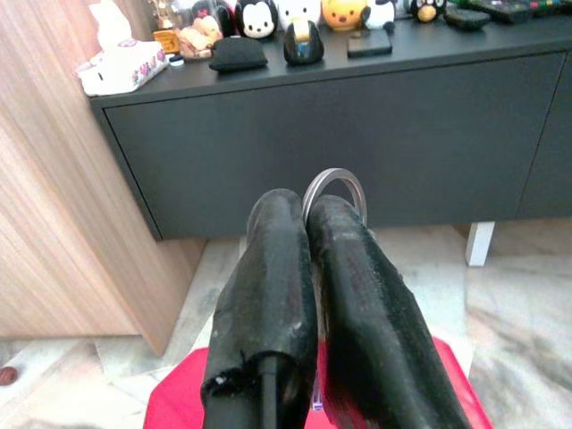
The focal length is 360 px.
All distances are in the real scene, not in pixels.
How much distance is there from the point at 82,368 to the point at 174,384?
0.712 m

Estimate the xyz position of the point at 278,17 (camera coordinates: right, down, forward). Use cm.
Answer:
(-1.7, -45.4, 84.7)

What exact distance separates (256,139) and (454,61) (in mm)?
357

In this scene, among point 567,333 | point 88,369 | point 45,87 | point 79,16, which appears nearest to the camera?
point 45,87

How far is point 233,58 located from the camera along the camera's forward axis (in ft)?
2.205

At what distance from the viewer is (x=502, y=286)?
0.869 meters

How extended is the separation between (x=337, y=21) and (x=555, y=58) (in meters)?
0.445

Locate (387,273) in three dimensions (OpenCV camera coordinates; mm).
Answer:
(18, 11, 64)

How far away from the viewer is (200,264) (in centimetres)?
108.9

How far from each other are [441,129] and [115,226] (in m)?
0.645

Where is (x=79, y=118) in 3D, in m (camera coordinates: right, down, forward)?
(-0.369, -0.165, 0.644)

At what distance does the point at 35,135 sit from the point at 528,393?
975mm

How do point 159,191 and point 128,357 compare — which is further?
point 128,357

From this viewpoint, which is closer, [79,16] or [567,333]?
[79,16]

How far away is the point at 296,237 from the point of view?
0.069 meters

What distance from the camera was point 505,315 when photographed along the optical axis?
2.659ft

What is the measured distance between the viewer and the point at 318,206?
0.090 meters

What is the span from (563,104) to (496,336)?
48.5 cm

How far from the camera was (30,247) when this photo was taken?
0.665 metres

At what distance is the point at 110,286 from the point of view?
715mm

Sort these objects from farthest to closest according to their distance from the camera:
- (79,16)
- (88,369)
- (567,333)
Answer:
(88,369)
(567,333)
(79,16)

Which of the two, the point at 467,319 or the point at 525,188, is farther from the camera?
the point at 467,319

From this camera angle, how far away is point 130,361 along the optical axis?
2.817 feet
